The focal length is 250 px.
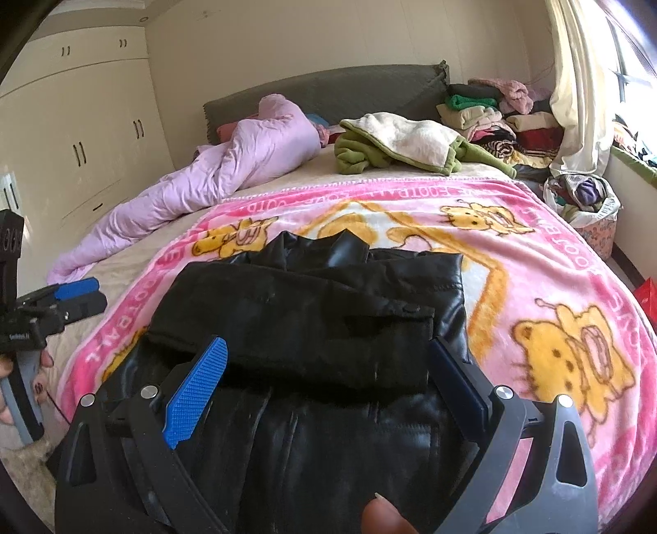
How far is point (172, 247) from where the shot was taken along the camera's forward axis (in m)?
0.59

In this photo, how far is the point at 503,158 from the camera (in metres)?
1.15

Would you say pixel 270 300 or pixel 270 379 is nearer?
pixel 270 379

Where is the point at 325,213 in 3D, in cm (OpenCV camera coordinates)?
(-0.3, -13.4, 59.4)

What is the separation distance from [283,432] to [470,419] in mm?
187

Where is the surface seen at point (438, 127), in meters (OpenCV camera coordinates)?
(0.478, -0.609, 0.882)

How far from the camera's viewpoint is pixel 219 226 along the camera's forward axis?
640 mm

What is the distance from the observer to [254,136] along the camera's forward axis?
3.040ft

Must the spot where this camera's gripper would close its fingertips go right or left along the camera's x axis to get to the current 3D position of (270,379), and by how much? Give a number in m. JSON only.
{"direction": "left", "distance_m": 0.059}

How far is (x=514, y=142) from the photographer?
111.5cm

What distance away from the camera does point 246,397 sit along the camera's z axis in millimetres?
230

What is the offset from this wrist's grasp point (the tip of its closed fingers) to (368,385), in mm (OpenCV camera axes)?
(36, 67, 78)

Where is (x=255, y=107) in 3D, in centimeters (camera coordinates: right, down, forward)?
(-62.2, -141.2, 181.3)

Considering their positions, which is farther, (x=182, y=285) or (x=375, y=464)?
(x=182, y=285)

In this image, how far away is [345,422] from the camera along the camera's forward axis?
7.82 inches

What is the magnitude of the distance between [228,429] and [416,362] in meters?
0.19

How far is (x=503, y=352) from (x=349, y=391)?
17.9 centimetres

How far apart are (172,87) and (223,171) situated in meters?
2.24

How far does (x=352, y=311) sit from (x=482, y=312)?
17.6cm

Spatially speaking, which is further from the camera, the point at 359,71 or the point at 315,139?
the point at 359,71

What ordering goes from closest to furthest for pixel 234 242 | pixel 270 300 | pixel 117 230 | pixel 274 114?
pixel 270 300, pixel 234 242, pixel 117 230, pixel 274 114

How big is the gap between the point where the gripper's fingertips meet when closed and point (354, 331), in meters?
0.13

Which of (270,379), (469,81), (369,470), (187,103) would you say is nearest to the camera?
(369,470)

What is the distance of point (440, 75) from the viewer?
4.610 feet

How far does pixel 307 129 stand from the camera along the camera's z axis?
1092 mm

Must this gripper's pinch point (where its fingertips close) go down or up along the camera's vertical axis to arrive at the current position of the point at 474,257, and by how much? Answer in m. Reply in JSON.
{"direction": "up", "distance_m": 0.056}

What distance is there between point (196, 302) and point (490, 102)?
1864 mm
